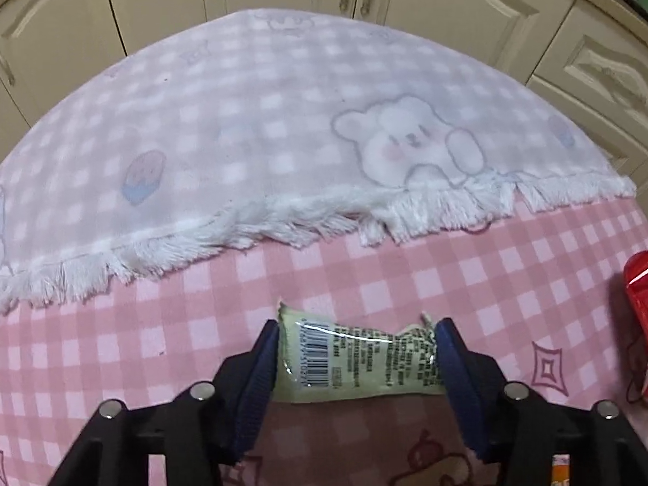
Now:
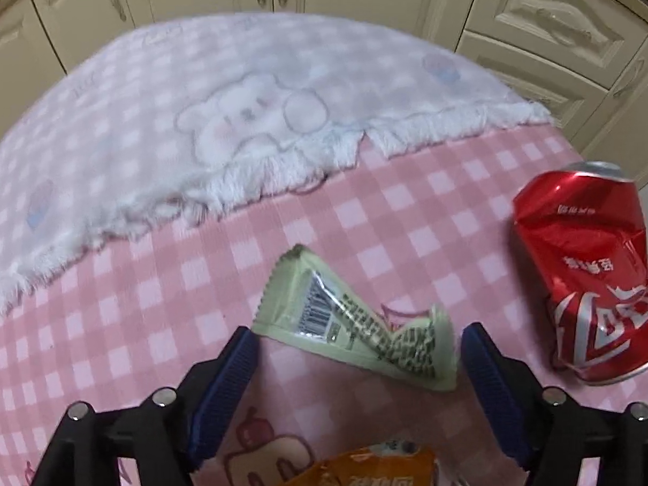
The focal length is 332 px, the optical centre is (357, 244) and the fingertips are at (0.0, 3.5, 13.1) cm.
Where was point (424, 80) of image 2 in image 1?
[551, 141]
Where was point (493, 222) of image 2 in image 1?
[601, 281]
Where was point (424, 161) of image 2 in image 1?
[558, 220]
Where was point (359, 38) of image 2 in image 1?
[493, 84]
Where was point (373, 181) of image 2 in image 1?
[525, 232]
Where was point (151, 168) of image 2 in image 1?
[309, 170]
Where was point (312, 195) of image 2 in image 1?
[480, 236]
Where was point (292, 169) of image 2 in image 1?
[467, 208]
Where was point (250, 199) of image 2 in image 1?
[431, 230]
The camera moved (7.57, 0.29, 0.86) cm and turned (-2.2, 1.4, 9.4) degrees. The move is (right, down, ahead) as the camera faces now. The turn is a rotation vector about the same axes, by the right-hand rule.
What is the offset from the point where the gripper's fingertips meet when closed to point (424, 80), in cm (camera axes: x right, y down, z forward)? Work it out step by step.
Match in image 1: (551, 141)
Lens distortion: too large to triangulate
Depth by eye ≈ 18.8 cm
Right of the camera ≈ 4.2 cm
Down from the camera ≈ -10.4 cm
Offset = (right, down, depth) − fingertips = (4.2, -10.4, 18.8) − (0.0, 3.5, 13.1) = (4.2, -13.9, 5.7) cm
If I closed now, would that point be between the fingertips? no
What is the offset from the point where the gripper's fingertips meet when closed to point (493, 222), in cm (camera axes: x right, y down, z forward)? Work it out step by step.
Match in image 1: (601, 281)
Lens distortion: too large to triangulate
Depth by eye ≈ 15.1 cm
Right of the camera ≈ 6.6 cm
Down from the camera ≈ -1.0 cm
Offset = (right, down, depth) − fingertips = (6.6, -1.0, 15.1) − (0.0, 3.5, 13.1) = (6.6, -4.5, 2.0) cm
If I closed now, would that point be between the fingertips? no
